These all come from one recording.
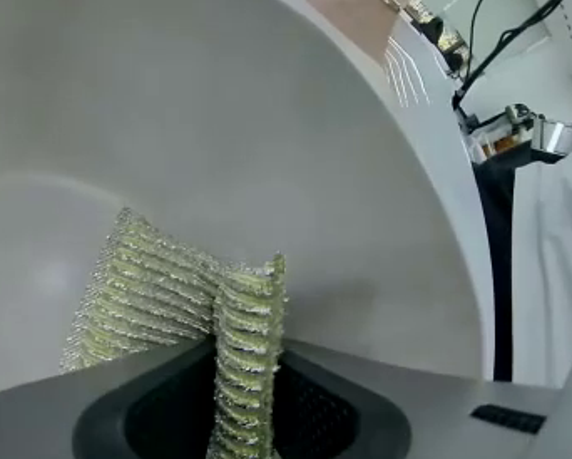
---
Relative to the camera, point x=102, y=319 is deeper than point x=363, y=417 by 3 cm.
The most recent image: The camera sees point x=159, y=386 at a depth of 6 cm.
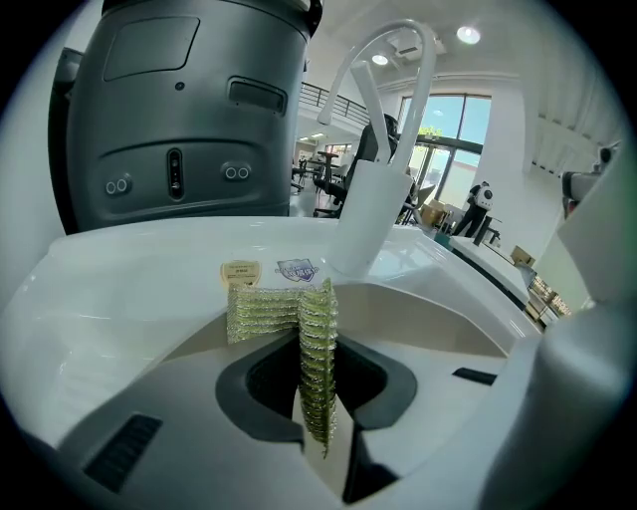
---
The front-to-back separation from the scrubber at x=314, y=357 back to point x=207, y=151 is 11 cm.
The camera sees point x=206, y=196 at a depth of 24 cm.
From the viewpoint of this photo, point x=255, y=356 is 6 cm away.
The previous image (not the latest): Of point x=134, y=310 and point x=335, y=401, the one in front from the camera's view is point x=335, y=401.
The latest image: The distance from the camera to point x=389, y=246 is 24 cm.
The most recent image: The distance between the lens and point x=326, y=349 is 8 cm.
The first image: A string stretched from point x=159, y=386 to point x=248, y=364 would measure 3 cm.
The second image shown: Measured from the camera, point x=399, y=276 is 18 cm away.
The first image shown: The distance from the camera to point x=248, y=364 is 8 cm.
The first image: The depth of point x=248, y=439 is 8 cm.
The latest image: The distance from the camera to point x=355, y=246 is 15 cm.
